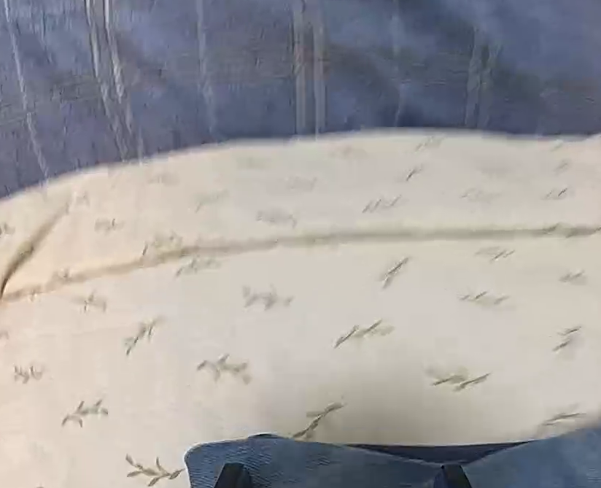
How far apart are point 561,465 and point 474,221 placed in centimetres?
19.2

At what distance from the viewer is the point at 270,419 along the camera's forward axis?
18.0 cm

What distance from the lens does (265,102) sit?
1.121ft

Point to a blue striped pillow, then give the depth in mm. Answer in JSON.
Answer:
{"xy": [196, 20], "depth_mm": 308}

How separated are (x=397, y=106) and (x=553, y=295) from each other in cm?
20.5

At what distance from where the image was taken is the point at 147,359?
8.17 inches

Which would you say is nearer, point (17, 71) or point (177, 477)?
point (177, 477)

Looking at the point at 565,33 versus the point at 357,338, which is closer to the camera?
the point at 357,338

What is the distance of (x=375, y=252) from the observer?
26.0 cm

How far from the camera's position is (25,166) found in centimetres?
31.2

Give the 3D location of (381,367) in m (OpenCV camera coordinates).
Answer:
(0.037, 0.056, 0.199)

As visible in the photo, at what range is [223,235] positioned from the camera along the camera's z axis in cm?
26.9

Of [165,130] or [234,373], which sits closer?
[234,373]

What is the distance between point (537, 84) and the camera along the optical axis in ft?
1.21

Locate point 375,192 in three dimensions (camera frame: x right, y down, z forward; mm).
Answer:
(50, -36, 299)

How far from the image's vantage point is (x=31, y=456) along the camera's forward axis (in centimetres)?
16.7

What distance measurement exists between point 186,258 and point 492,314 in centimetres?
17.6

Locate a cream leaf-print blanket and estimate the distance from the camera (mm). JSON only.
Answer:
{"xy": [269, 311], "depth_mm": 227}

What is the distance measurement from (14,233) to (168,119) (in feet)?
0.46
